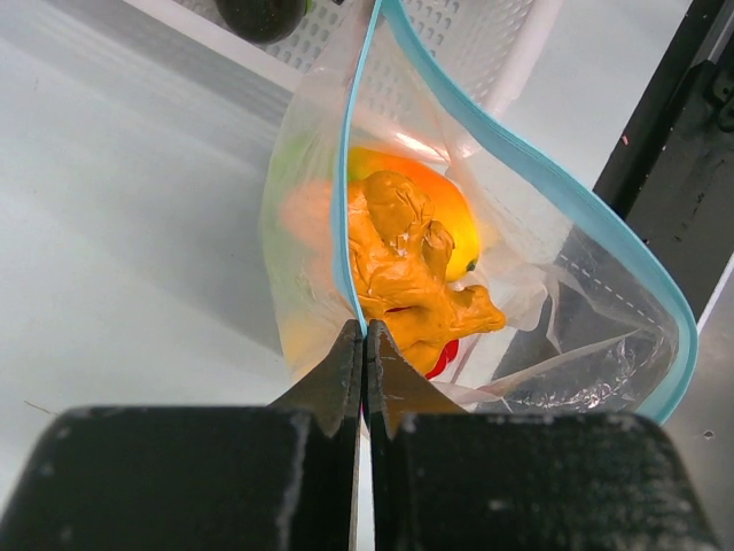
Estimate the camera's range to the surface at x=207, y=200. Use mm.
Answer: 350
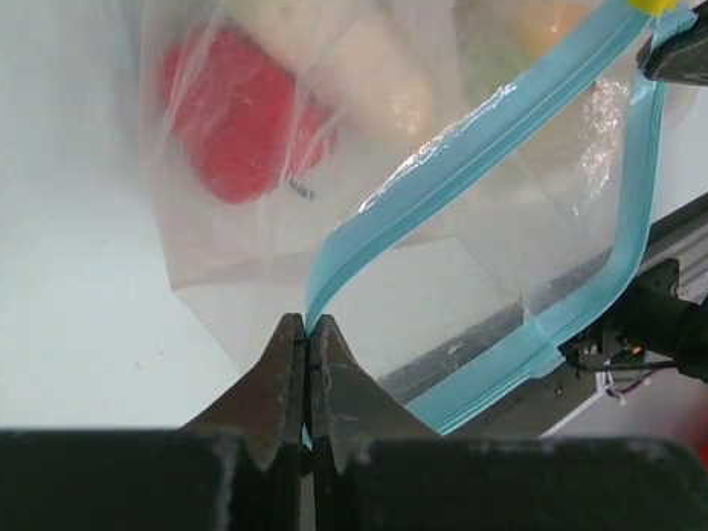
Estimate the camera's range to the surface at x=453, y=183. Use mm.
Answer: 141
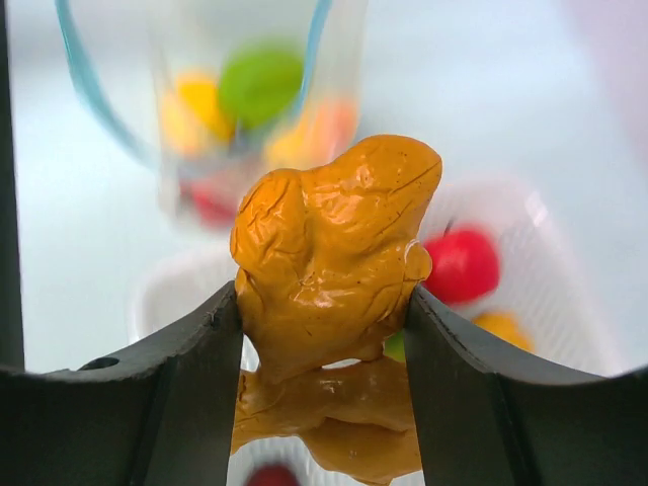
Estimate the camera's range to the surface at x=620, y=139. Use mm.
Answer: 496
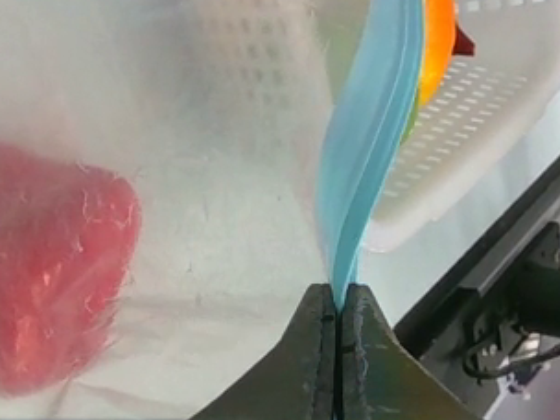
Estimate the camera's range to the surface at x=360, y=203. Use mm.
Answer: 128
